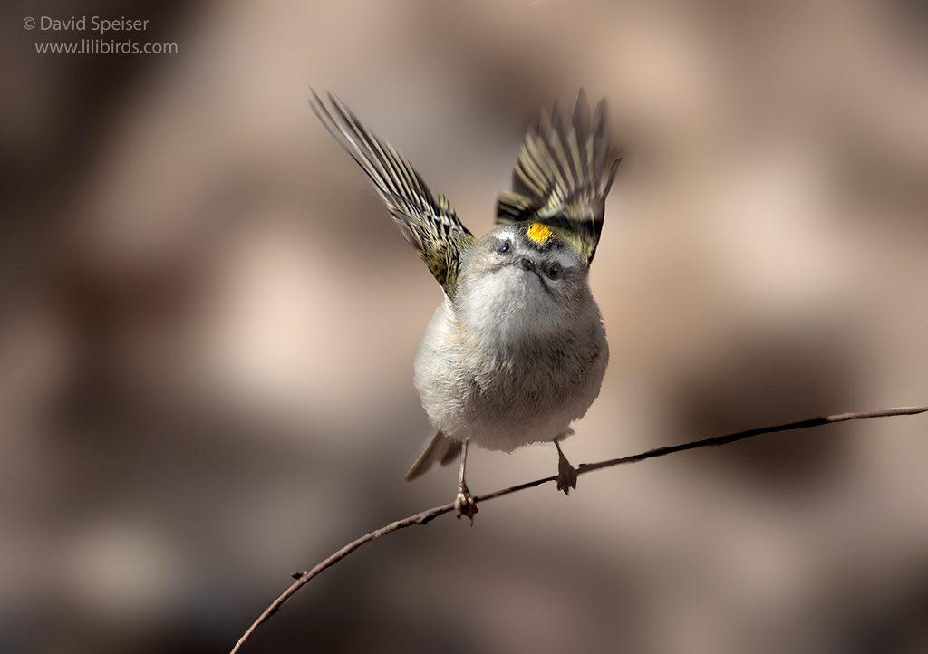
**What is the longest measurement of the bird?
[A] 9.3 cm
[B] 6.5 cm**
A

